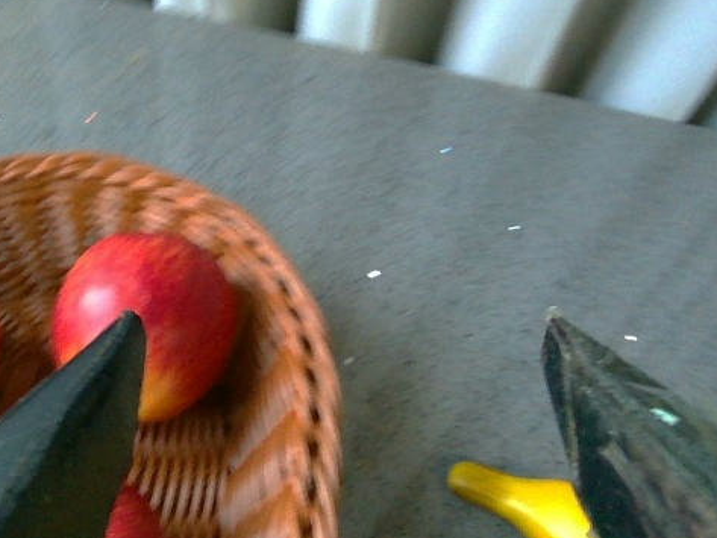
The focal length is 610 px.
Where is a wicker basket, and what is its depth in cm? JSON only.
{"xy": [240, 473], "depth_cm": 23.4}
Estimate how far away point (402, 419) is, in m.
0.295
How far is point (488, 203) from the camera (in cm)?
41.5
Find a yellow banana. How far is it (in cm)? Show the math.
Pixel: (522, 493)
Endpoints: (517, 528), (553, 479)
Span in the image = √((553 − 517)² + (528 − 479)²) = 61 px
Actual span ≈ 2.7 cm
Distance from the camera = focal length × actual span ÷ span in the image = 610 × 2.7 ÷ 61 = 27.0 cm
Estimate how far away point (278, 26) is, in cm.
54.7
